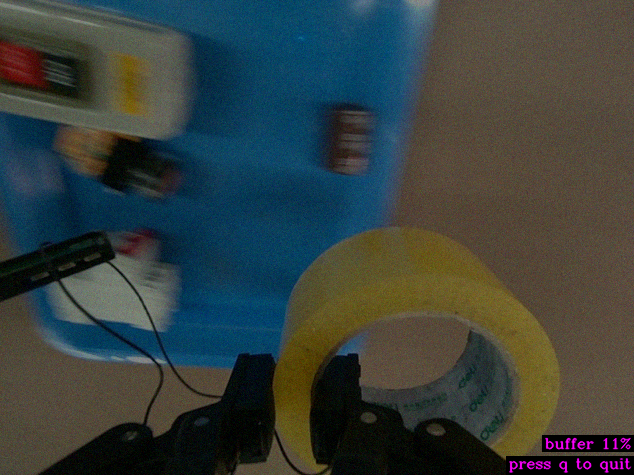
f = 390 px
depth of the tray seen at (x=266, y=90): 26 centimeters
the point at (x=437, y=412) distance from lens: 16 centimeters
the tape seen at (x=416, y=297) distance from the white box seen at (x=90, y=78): 20 centimeters
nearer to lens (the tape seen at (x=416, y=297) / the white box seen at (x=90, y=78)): the tape
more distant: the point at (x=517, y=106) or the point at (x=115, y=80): the point at (x=517, y=106)
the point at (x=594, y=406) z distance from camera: 44 centimeters
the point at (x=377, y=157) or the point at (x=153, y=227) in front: the point at (x=377, y=157)
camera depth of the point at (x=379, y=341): 37 centimeters
